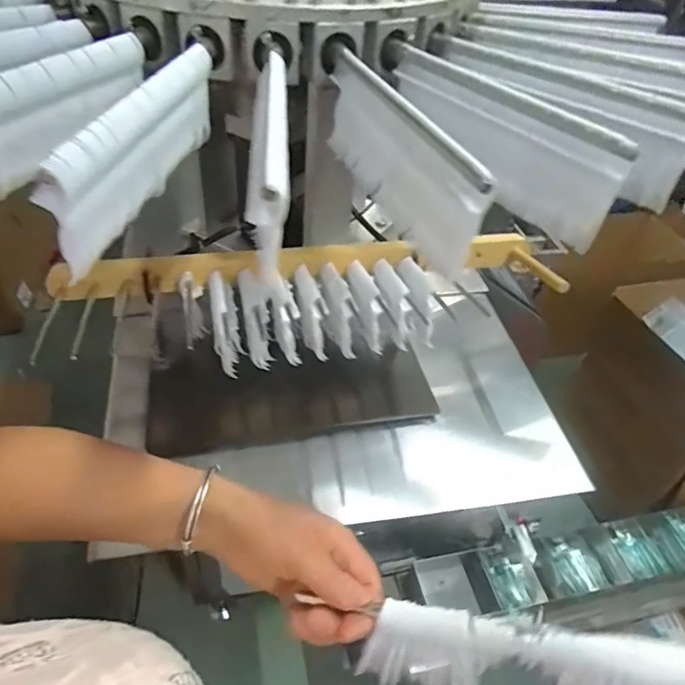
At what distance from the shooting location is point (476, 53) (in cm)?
45.4

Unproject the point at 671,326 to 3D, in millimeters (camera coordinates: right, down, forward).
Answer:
(914, -44, 1500)

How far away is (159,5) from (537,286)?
93.6cm

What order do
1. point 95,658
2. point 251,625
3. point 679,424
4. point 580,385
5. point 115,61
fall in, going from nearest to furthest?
point 95,658 < point 115,61 < point 251,625 < point 679,424 < point 580,385

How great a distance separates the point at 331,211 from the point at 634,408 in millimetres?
1755

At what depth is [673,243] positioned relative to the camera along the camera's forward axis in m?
2.07

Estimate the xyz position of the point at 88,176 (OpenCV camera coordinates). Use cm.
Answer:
(-13.5, -8.8, 27.7)

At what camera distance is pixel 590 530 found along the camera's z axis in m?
1.28

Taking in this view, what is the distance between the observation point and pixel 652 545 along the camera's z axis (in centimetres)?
125.4

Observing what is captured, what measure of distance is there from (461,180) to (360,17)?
20.8 centimetres

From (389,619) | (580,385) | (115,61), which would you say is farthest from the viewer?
(580,385)

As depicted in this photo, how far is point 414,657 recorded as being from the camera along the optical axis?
0.31 metres

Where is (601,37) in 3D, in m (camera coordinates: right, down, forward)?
(0.248, -0.292, 0.512)

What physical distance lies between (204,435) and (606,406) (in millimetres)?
1938

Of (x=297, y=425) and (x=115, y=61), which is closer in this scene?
(x=115, y=61)

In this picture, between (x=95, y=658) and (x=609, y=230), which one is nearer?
(x=95, y=658)

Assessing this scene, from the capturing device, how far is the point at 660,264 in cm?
212.7

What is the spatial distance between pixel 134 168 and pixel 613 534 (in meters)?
1.34

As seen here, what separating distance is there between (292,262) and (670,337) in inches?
53.18

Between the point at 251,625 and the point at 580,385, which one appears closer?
the point at 251,625

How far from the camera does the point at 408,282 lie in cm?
53.2

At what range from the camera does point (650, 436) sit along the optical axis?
1979 millimetres

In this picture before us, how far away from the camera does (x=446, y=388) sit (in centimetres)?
75.0
